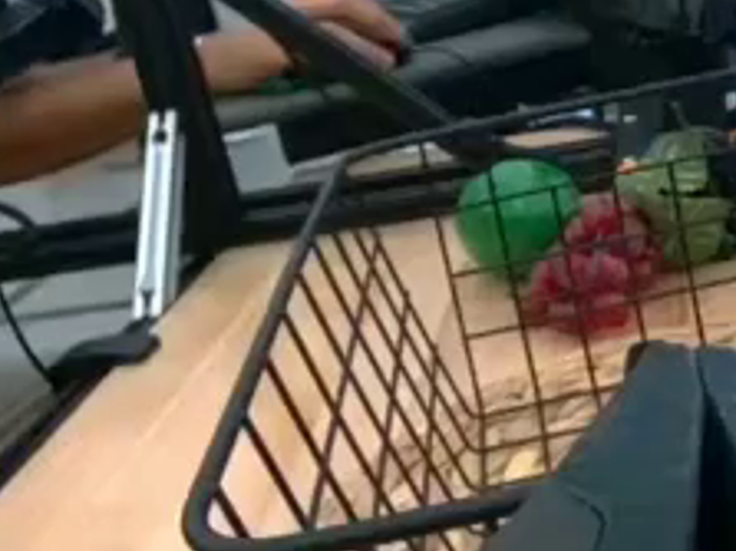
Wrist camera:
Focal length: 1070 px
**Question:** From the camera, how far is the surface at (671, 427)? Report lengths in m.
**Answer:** 0.082 m.

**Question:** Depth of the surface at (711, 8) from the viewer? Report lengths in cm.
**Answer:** 51.9 cm.

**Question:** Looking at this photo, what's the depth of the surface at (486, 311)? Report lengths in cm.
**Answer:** 59.5 cm.

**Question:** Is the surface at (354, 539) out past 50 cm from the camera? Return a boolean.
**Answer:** False

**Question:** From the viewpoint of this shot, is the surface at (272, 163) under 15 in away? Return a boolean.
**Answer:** False

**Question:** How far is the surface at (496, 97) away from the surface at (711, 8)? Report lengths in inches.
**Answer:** 17.6 in.

